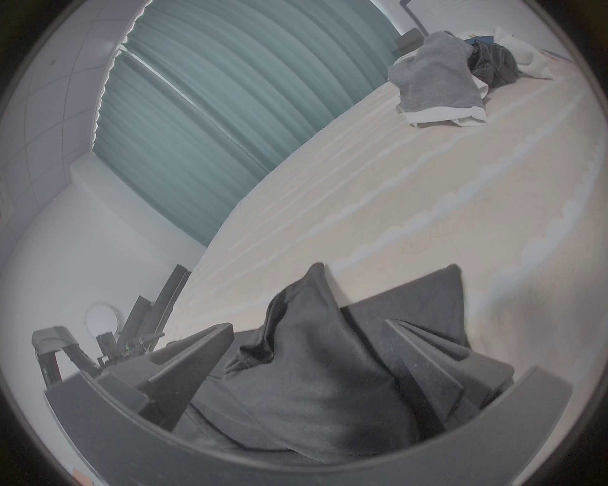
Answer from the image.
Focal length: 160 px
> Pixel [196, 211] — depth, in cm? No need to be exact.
Approximately 187 cm.
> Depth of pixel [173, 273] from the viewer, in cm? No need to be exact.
The camera is 188 cm from pixel [173, 273].
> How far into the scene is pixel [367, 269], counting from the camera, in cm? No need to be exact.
It's 13 cm away.
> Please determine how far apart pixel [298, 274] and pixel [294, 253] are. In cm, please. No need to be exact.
Roughly 4 cm in a straight line.
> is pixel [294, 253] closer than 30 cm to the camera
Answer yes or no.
yes
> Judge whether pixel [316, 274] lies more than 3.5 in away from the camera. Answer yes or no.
yes
